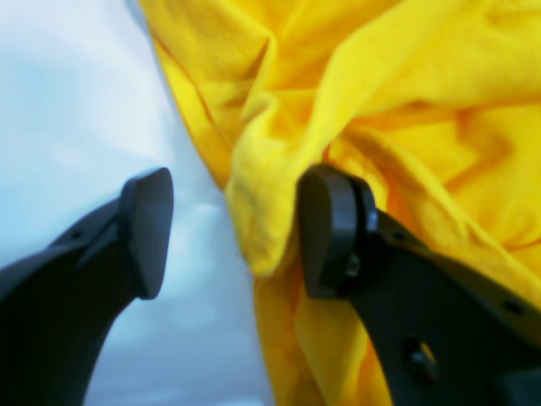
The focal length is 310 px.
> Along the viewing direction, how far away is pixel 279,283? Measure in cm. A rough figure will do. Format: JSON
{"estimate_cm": 11}
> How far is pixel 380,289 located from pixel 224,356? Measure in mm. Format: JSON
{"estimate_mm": 81}
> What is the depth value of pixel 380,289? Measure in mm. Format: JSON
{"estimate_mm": 82}
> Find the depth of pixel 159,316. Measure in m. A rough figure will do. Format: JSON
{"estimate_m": 0.13}
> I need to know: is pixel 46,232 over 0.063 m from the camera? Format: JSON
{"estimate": true}
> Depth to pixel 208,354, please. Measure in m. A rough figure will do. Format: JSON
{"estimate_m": 0.13}
